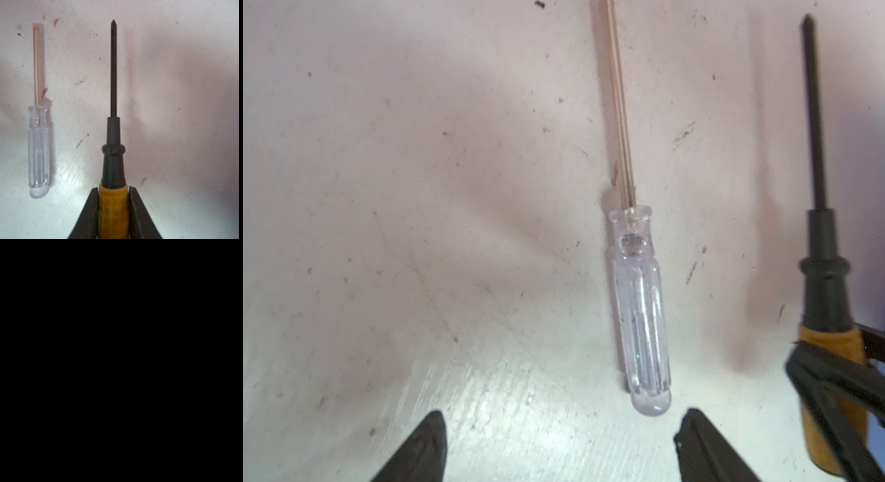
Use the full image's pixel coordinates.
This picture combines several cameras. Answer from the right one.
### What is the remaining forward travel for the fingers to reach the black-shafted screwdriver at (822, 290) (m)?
0.049m

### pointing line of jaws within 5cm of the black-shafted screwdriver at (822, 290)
No

